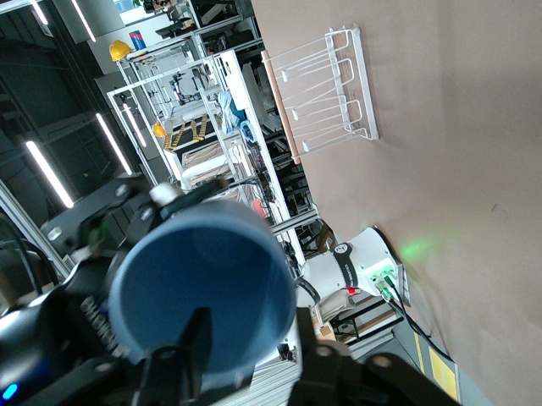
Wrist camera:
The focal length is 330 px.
Q: i need the depth for the spot at pixel <395, 170>
No need to be exact.
A: 0.71 metres.
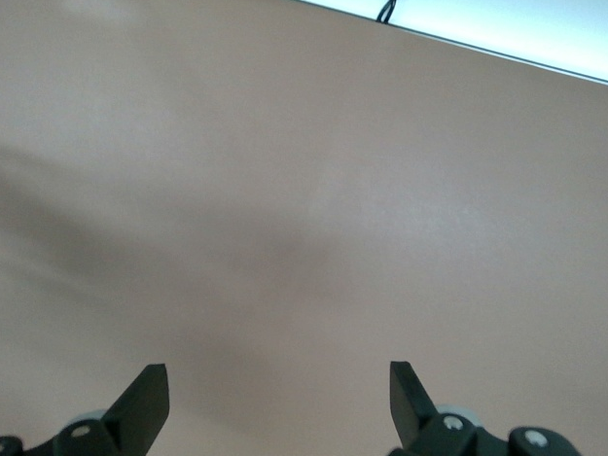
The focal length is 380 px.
Q: i need the depth for the spot at pixel <118, 15>
No need to be exact.
A: 0.62 metres.
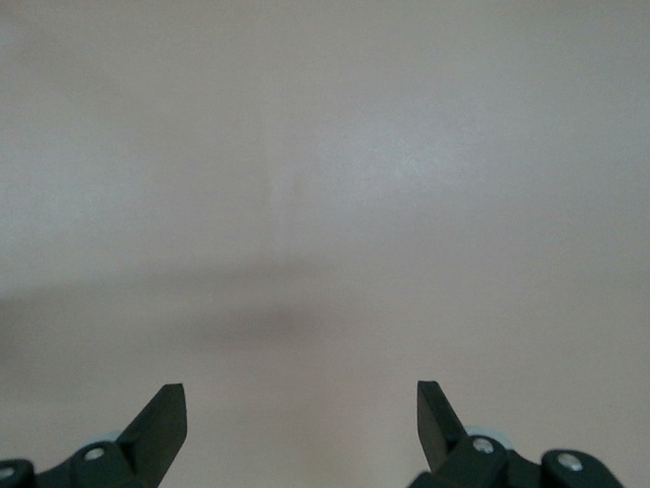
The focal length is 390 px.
Q: i need the depth for the spot at pixel <621, 143>
No need to be exact.
A: 0.59 metres.
